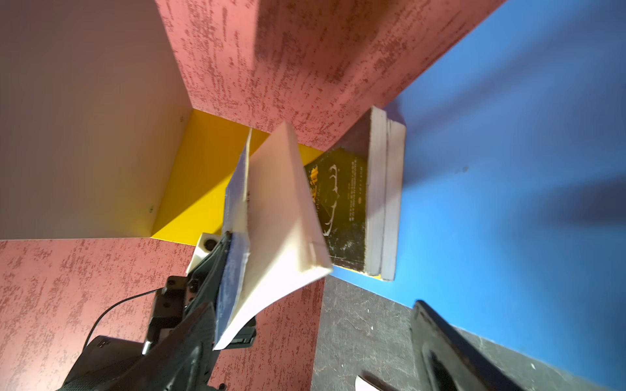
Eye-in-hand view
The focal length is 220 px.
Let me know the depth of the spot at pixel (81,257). 532 millimetres
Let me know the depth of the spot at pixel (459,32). 321 millimetres
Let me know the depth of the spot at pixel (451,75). 179 millimetres
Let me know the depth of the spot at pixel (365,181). 200 millimetres
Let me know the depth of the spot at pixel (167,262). 586 millimetres
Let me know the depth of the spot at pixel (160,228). 316 millimetres
